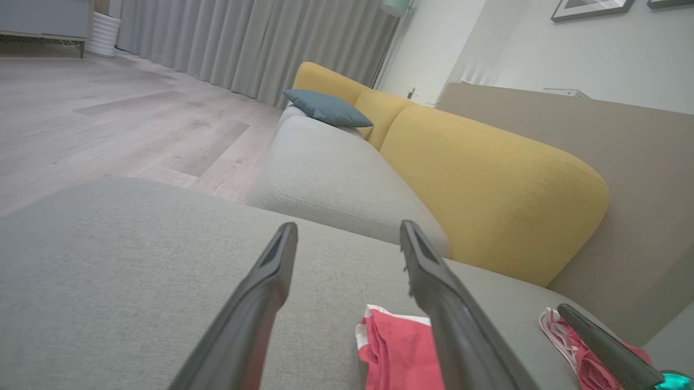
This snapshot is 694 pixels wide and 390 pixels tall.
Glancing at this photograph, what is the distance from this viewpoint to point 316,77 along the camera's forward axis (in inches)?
105.44

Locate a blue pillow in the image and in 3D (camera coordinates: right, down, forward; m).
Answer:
[327,109], at (-0.120, -0.605, 1.636)

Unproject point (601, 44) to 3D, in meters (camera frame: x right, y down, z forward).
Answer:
(1.145, -0.732, 1.121)

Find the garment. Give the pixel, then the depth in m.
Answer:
(399, 352), 0.224 m

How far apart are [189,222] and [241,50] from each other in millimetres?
3615

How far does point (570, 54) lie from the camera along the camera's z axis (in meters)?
1.26

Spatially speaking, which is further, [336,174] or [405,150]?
[405,150]

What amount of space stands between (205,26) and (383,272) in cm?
383.9

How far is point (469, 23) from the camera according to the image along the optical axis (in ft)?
5.58

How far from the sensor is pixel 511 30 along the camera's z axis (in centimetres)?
167.6

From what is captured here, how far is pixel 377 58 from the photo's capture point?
3458mm

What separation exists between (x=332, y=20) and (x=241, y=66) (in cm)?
125.9

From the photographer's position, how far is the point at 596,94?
109.4cm

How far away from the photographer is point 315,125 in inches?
52.98

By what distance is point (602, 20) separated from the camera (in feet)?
3.74

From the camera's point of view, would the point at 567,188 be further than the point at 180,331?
Yes

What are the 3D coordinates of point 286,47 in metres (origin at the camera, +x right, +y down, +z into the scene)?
(-0.755, -1.982, 3.259)

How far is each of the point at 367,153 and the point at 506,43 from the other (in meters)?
1.34

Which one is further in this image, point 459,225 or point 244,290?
point 459,225
